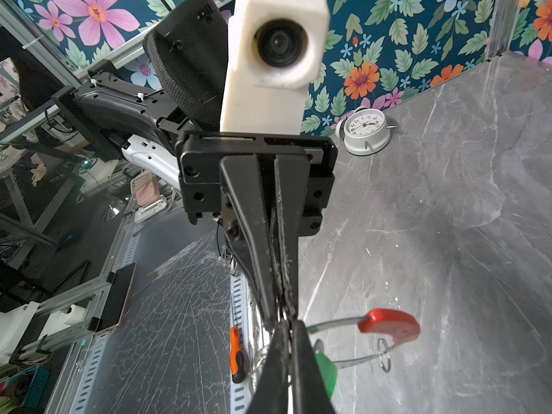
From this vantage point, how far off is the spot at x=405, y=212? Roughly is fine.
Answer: 18 inches
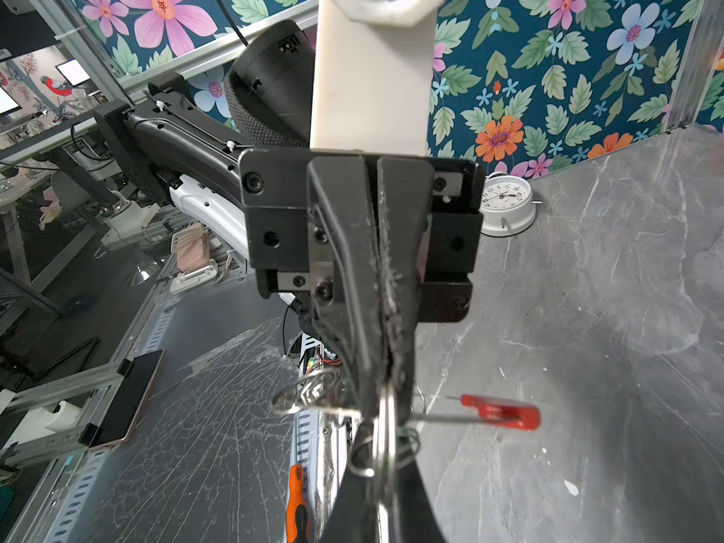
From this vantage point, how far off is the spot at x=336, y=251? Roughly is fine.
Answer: 3 inches
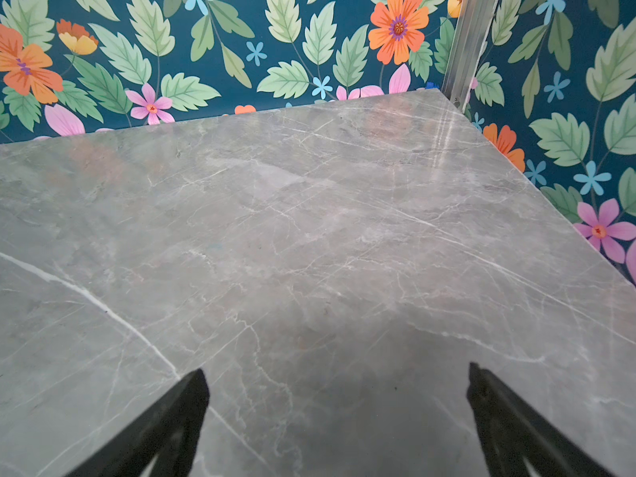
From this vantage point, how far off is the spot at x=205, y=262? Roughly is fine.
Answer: 9 inches
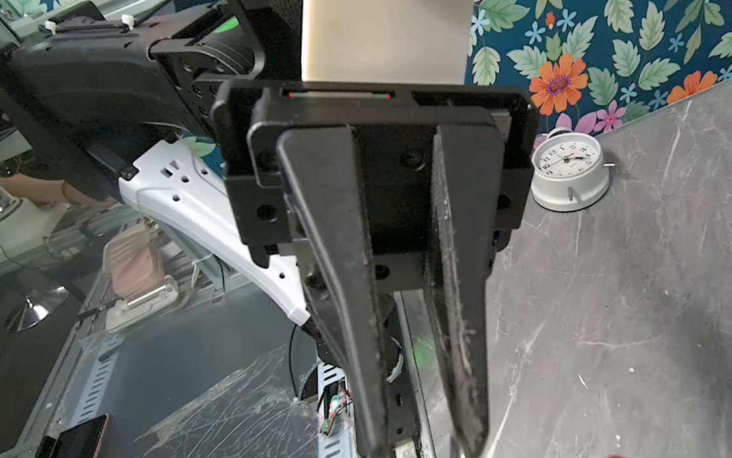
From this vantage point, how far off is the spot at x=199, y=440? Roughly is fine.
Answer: 23 inches
